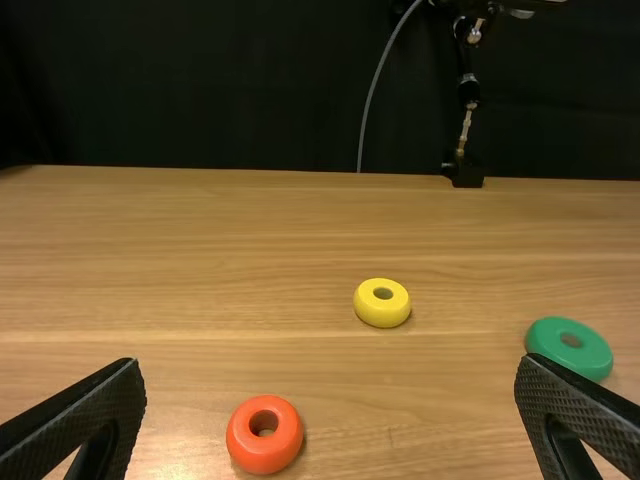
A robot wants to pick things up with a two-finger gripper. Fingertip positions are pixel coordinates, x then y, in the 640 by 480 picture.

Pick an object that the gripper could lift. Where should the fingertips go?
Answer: [[341, 301], [421, 317]]

